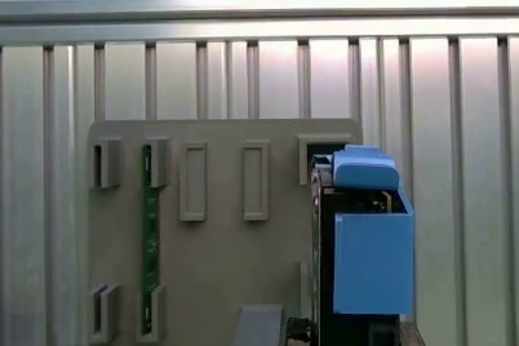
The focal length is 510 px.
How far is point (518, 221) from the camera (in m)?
0.404
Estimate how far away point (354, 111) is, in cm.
40.3
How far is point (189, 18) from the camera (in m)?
0.397
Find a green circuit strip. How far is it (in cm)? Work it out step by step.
Position in the image: (150, 236)
Opposite edges: (150, 146), (150, 332)
Apparent span = 332 - 146 = 186 px
True span ≈ 13.4 cm
Depth = focal length * true span / apparent span = 510 * 13.4 / 186 = 36.7 cm
